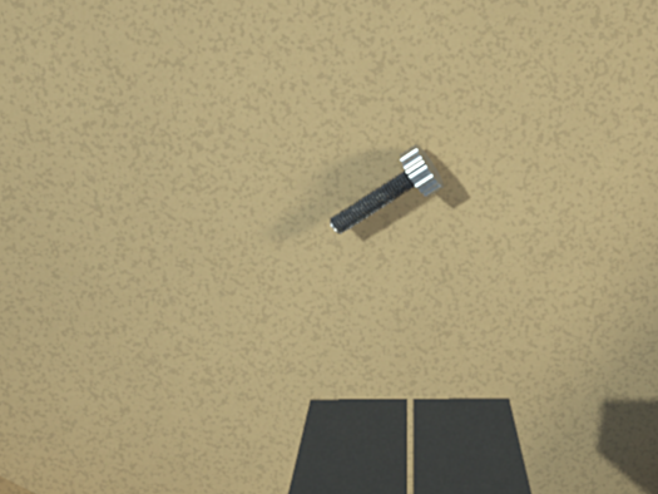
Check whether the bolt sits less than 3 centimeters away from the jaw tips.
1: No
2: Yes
1: No
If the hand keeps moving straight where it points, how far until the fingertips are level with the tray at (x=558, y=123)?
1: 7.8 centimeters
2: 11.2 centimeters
1: 7.8 centimeters
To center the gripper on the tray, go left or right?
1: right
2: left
1: right
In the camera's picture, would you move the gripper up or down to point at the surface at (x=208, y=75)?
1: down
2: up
2: up
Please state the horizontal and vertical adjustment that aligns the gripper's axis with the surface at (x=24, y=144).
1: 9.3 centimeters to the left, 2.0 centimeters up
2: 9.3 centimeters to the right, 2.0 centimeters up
1: 9.3 centimeters to the left, 2.0 centimeters up
